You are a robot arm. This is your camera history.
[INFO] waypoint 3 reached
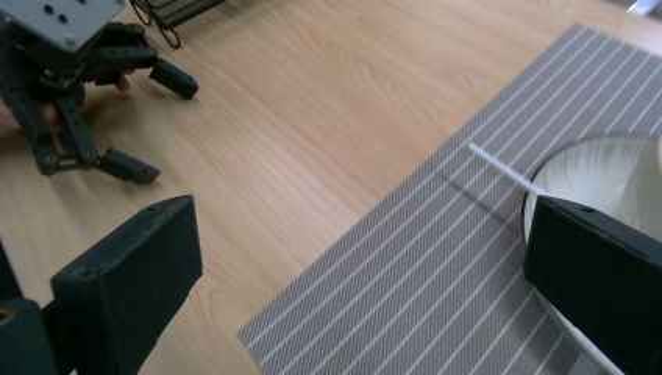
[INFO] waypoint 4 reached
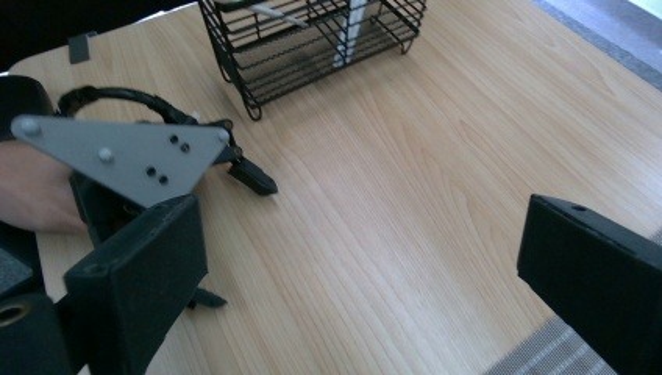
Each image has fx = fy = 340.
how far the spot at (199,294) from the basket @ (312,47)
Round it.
Roughly 29 centimeters.
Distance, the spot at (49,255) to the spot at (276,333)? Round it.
Straight line: 20 centimeters.
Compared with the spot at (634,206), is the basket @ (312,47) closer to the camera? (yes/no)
no
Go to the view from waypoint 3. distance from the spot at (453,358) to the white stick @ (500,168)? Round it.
About 15 centimeters, straight-line.
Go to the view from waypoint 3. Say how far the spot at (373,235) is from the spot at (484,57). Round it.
Estimated: 23 centimeters.
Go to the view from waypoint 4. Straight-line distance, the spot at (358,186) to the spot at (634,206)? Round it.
Roughly 24 centimeters in a straight line.
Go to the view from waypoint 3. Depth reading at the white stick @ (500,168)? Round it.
Around 27 centimeters.
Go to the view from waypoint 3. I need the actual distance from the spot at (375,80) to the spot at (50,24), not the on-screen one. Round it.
Roughly 25 centimeters.
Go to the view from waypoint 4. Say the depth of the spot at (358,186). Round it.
About 31 centimeters from the camera.
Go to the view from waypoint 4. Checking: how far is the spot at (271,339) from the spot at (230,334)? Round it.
Roughly 3 centimeters.
